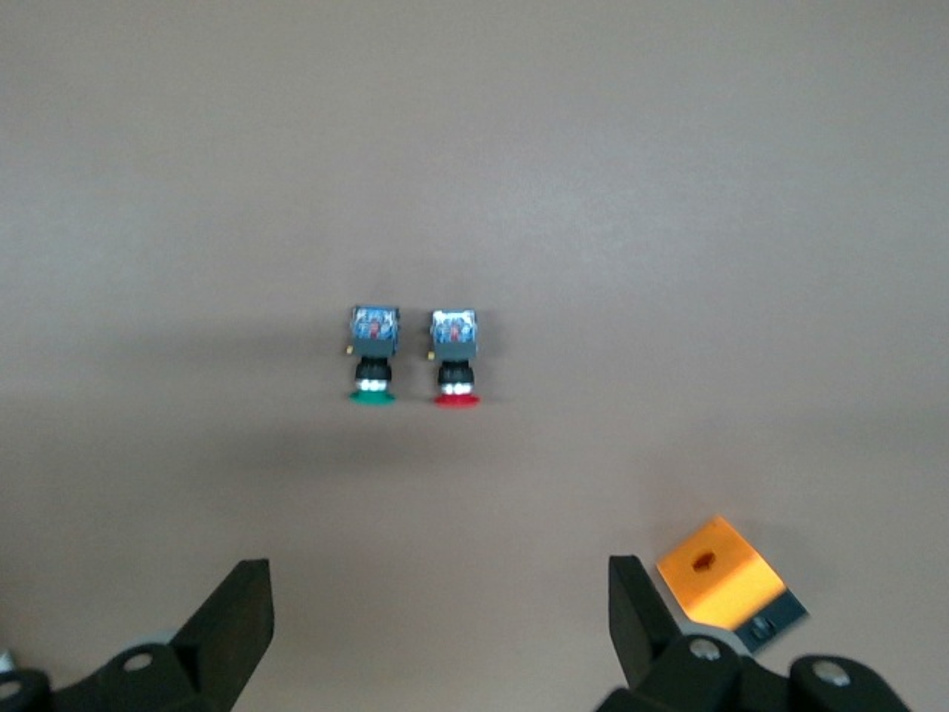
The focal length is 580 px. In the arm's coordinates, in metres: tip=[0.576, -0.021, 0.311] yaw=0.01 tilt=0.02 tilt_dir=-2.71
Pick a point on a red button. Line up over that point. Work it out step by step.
Red button: at (455, 353)
Where the gripper would land: (468, 387)
Gap right in the image: about -0.009 m
Gap up in the image: about 0.027 m
Image right, in the arm's axes = (cos(yaw), sin(yaw)) = (cos(0.01), sin(0.01)) = (1.000, 0.010)
Image up, in the arm's axes = (-sin(yaw), cos(yaw)) = (-0.010, 1.000)
Move = gap right * image right + gap up * image up = -0.009 * (1.000, 0.010) + 0.027 * (-0.010, 1.000) = (-0.009, 0.027) m
Goal = tip + move = (0.576, -0.021) + (-0.009, 0.027) = (0.567, 0.006) m
Distance to move = sqrt((-0.009)^2 + 0.027^2) = 0.028 m
Already lined up (within 0.02 m)? 0.028 >= 0.02, so no
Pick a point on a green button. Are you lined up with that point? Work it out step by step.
Green button: at (375, 353)
Where the gripper would land: (468, 387)
Gap right in the image: about -0.072 m
Gap up in the image: about 0.028 m
Image right, in the arm's axes = (cos(yaw), sin(yaw)) = (cos(0.01), sin(0.01)) = (1.000, 0.010)
Image up, in the arm's axes = (-sin(yaw), cos(yaw)) = (-0.010, 1.000)
Move = gap right * image right + gap up * image up = -0.072 * (1.000, 0.010) + 0.028 * (-0.010, 1.000) = (-0.072, 0.027) m
Goal = tip + move = (0.576, -0.021) + (-0.072, 0.027) = (0.504, 0.006) m
Distance to move = sqrt((-0.072)^2 + 0.027^2) = 0.077 m
Lined up (within 0.02 m)? 0.077 >= 0.02, so no
